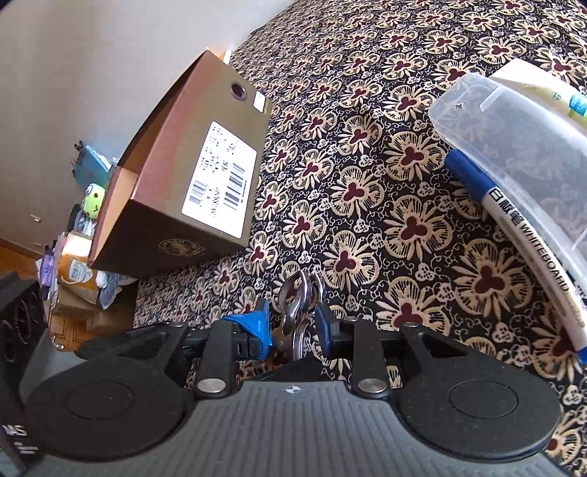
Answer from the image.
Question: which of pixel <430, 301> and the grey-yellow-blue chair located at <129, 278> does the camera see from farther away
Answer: Not in view

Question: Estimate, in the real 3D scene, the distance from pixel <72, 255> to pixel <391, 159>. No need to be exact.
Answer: 101cm

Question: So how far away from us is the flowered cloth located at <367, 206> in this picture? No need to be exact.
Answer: 17cm

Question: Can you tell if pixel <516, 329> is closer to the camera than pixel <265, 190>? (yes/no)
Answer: Yes

